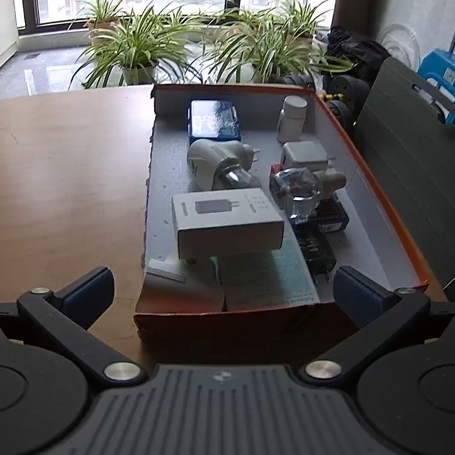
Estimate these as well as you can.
Set the gripper width for the white carton: how wide is it? In millimetres, please.

~76mm.

Between the white carton and the orange-rimmed box, which is at greater depth?

The orange-rimmed box.

I'd like the distance from the camera to the white plug adapter. In millimetres, please.

~311mm.

What's the range from the camera to the counter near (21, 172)? In millimetres, please.

~358mm.

How far does the blue case lie from the point of view of this shot? In millimetres, please.

~401mm.

